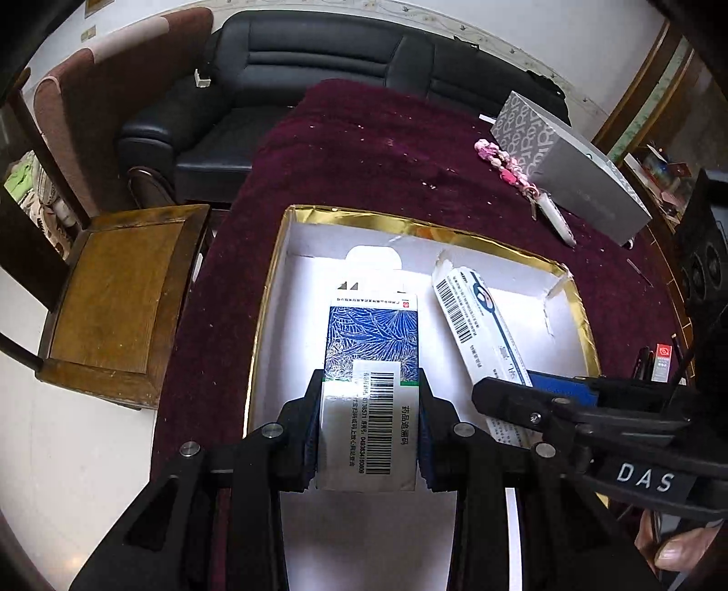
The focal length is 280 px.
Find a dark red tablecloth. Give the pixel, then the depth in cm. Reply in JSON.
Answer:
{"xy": [387, 150], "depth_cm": 26.9}

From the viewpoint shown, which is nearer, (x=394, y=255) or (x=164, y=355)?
(x=394, y=255)

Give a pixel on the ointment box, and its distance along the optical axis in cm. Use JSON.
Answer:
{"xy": [478, 328], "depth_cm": 13.9}

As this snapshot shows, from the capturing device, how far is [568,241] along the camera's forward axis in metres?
0.28

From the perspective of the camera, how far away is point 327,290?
17.3 centimetres

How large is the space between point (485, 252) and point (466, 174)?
0.531 feet

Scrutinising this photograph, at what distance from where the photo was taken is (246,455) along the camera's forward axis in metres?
0.06

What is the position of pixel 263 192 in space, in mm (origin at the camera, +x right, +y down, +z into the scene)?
(-81, -92, 199)

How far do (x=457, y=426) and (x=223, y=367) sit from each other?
4.80 inches

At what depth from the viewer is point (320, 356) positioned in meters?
0.15

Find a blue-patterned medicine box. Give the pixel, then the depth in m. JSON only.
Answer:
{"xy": [371, 364], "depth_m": 0.106}

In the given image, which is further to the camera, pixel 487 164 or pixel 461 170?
pixel 487 164

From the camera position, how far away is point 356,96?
33.2 centimetres

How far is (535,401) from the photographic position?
9.9 cm

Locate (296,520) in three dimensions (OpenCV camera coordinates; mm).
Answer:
(-36, 111, 111)

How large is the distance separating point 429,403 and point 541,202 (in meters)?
0.32

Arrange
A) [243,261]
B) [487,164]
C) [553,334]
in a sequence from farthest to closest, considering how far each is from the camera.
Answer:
1. [487,164]
2. [553,334]
3. [243,261]

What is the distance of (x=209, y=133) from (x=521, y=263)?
3.583 feet

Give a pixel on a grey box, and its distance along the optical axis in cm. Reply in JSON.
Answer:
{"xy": [569, 173], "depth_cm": 27.1}

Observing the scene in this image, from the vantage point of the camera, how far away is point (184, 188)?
0.76 metres

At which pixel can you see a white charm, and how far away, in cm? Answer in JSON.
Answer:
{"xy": [523, 182], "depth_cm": 29.6}

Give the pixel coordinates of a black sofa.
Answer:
[319, 59]

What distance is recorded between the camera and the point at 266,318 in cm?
12.5
